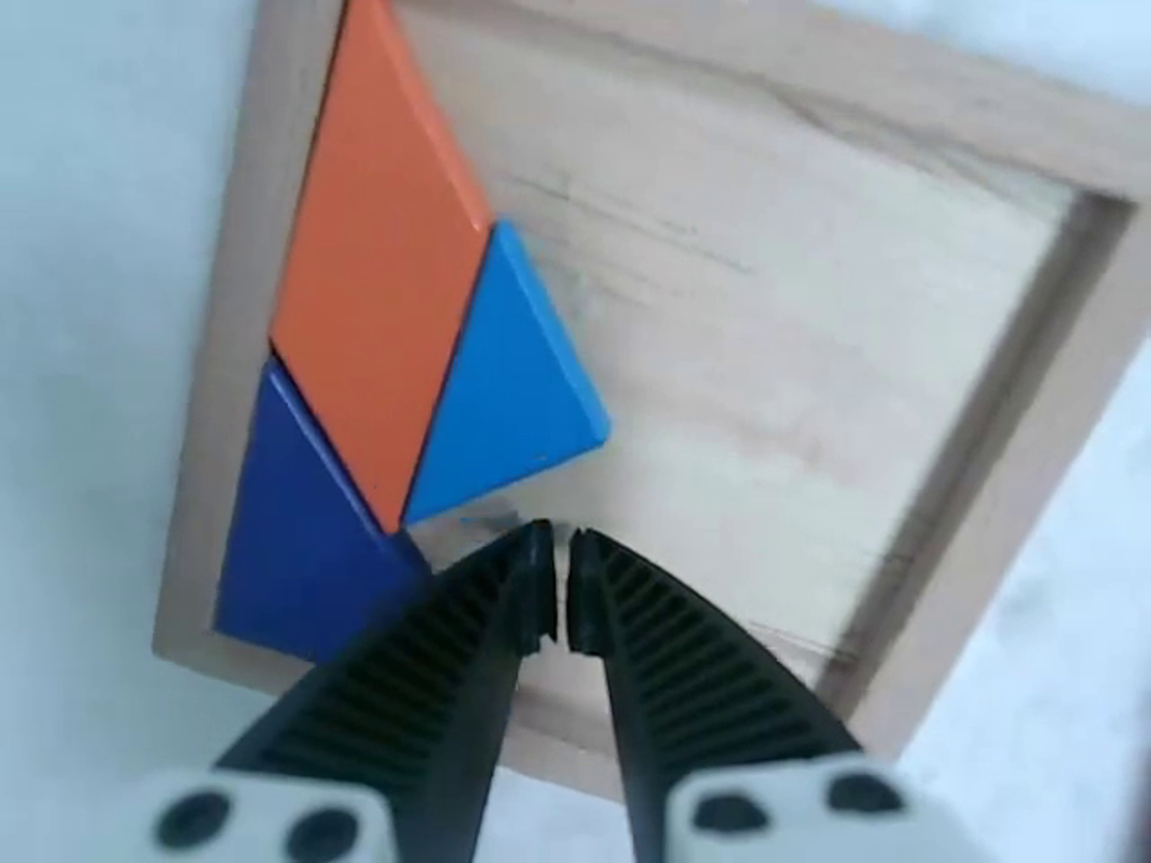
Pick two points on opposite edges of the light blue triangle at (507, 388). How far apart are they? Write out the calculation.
Real span ≈ 2.4 cm
Edge pixels: (450, 370), (608, 420)
Span in the image = √((608 - 450)² + (420 - 370)²) = 166 px
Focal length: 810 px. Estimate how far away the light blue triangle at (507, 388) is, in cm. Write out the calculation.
Distance from the camera = focal length · real span / span in the image = 810 · 2.4 / 166 = 11.7 cm
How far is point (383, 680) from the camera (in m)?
0.093
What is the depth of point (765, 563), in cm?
12.8
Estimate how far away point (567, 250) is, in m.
0.115
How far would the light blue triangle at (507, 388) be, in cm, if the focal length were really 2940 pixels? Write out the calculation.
Distance from the camera = focal length · real span / span in the image = 2940 · 2.4 / 166 = 42.5 cm
